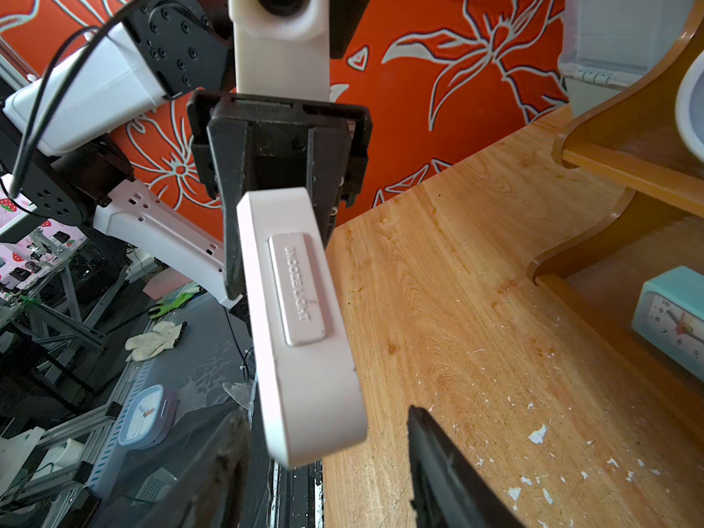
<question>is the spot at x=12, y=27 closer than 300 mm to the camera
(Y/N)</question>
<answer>N</answer>
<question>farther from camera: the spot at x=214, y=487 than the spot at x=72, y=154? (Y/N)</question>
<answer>N</answer>
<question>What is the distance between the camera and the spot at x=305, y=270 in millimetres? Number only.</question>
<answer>83</answer>
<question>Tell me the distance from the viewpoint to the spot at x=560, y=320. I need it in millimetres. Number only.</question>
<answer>351</answer>
